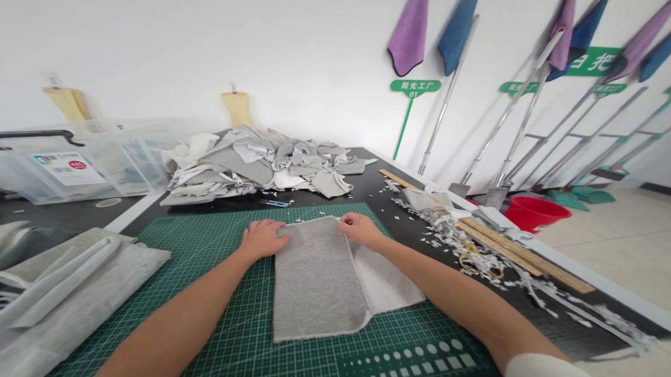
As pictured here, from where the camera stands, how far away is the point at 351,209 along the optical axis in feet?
1.92

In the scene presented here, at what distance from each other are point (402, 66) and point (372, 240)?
121.1 centimetres

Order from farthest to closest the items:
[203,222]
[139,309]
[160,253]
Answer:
[203,222] > [160,253] > [139,309]

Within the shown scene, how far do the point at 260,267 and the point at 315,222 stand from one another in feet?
0.56

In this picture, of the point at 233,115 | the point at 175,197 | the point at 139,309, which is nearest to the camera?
the point at 139,309

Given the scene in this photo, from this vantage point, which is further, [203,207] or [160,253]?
[203,207]

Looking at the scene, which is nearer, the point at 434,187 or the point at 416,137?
the point at 434,187

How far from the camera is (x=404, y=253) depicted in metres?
0.34

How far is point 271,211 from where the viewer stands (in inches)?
21.91

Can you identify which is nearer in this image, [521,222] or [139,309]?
[139,309]

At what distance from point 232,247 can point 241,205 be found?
0.26 meters

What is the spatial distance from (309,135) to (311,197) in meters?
0.71

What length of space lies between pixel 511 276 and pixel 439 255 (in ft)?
0.41

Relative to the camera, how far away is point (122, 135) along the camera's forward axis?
0.79 meters

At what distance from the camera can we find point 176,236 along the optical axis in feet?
1.44

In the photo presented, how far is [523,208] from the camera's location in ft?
5.42

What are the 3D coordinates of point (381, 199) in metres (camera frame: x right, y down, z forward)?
(0.152, 0.048, 0.655)

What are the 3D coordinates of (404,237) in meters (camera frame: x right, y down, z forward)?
(0.168, 0.160, 0.483)

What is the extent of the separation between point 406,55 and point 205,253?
1.39 metres

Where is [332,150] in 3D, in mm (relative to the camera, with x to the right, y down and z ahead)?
(-18, -245, 923)

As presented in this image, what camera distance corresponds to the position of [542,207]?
1.71m

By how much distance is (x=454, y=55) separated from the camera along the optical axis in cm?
102.9

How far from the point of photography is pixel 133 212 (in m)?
0.55
